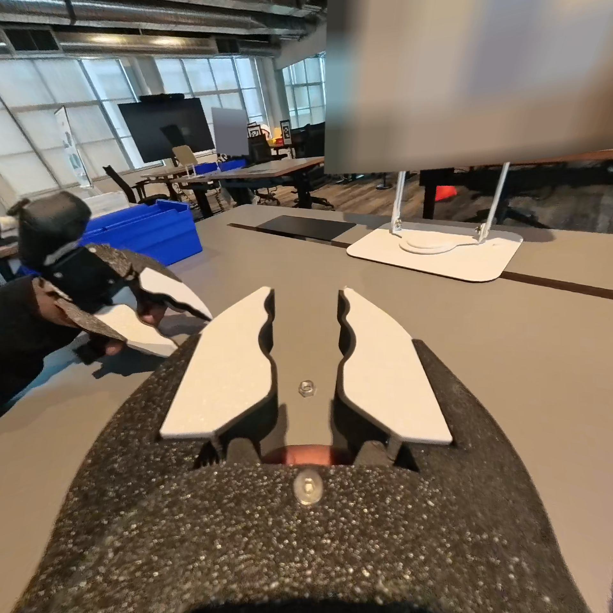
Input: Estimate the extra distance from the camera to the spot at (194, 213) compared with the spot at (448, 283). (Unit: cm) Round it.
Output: The depth of the spot at (194, 213) minus the depth of the spot at (448, 283) comes out to 439 cm.
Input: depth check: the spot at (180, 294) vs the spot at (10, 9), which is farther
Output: Between the spot at (10, 9) and the spot at (180, 294), the one that lies farther from the camera is the spot at (10, 9).
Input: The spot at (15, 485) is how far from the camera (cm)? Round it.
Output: The distance between the lens and the spot at (15, 485) is 21 cm.
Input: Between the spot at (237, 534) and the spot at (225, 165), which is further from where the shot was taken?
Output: Of the two, the spot at (225, 165) and the spot at (237, 534), the farther is the spot at (225, 165).
